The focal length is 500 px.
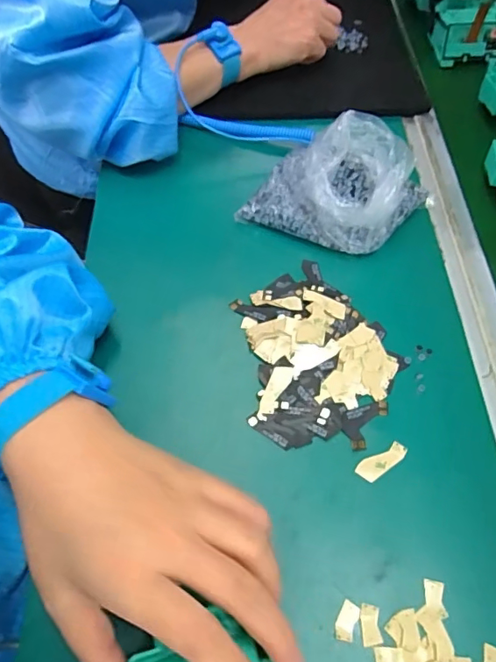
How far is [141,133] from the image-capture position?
425 mm

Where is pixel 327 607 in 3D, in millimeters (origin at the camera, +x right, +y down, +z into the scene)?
(46, 160, 290)

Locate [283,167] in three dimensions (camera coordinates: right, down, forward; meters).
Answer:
(0.032, -0.147, 0.447)

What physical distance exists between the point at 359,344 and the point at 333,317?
2.9cm

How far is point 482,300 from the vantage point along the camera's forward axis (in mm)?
404

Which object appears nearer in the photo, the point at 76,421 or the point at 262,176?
the point at 76,421

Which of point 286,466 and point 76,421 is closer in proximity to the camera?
point 76,421

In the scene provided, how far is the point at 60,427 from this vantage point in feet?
0.851

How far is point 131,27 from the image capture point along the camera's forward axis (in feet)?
1.387

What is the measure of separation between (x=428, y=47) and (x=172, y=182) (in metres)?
0.384

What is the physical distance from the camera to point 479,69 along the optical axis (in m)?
0.582

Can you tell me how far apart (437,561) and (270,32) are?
0.481m

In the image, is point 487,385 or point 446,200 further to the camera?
point 446,200

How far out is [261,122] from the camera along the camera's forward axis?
0.498 metres

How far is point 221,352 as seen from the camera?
372 mm

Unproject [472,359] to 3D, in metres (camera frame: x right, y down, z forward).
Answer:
(0.170, 0.021, 0.374)

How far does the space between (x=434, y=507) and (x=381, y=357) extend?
10.7 centimetres

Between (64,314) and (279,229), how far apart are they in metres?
0.201

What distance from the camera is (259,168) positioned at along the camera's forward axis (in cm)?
47.7

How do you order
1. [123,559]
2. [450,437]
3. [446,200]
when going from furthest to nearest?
[446,200], [450,437], [123,559]

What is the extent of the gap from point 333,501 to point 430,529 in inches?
2.45

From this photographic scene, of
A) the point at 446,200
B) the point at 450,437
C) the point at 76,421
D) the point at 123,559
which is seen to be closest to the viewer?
the point at 123,559

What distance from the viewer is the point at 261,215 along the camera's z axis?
1.406 feet
